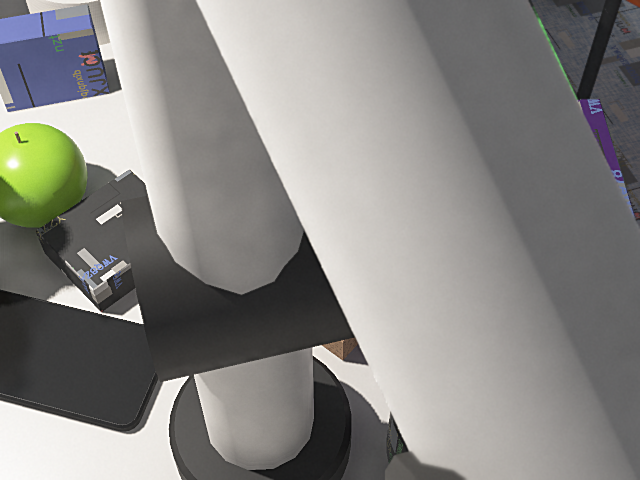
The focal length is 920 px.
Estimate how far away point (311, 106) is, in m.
0.181
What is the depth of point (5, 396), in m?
0.605
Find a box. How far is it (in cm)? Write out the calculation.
Position in the image: (50, 58)
Edge pixels: (40, 12), (56, 102)
Size in the image = sqrt((56 - 40)**2 + (102 - 12)**2) = 91 px
Actual size ~ 7.6 cm
Depth = focal length * actual size / size in the image = 920 * 7.6 / 91 = 76.8 cm
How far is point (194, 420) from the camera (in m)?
0.565
